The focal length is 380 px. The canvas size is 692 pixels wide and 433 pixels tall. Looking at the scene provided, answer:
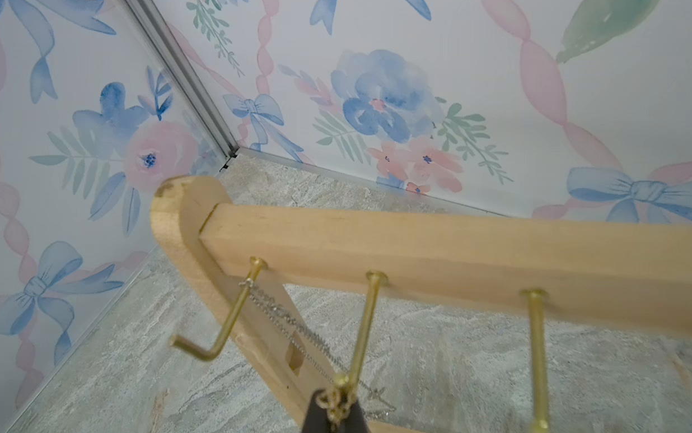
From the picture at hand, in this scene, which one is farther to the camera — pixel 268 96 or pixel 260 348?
pixel 268 96

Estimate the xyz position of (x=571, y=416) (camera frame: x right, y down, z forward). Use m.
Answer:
(0.214, 0.176, 0.372)

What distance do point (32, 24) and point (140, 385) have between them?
47.6 cm

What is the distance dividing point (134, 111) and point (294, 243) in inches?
25.29

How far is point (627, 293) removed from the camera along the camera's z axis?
0.292 feet

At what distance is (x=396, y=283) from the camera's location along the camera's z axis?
11.3 cm

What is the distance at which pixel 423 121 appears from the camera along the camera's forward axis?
1.574 ft

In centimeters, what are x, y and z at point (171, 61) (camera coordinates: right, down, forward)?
(-30.5, -25.1, 63.6)

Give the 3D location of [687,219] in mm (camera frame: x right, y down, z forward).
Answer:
(354, 2, 398)

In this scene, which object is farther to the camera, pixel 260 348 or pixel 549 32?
pixel 549 32

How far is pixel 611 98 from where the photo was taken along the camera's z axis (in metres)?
0.35

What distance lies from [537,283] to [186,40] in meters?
0.66

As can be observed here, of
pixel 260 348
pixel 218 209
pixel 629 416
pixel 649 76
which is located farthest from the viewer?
pixel 629 416

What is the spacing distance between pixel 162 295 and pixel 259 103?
0.33m

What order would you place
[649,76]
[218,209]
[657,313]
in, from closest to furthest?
[657,313], [218,209], [649,76]

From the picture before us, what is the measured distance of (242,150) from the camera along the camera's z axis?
773 millimetres

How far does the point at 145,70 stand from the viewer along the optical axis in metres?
0.62

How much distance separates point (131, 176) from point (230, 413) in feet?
1.38

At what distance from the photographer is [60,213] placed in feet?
1.89

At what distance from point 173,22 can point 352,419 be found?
670 millimetres

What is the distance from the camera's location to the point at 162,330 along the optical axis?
55.5 cm

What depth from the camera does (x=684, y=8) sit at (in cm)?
27.4

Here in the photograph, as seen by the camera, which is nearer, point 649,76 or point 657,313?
point 657,313
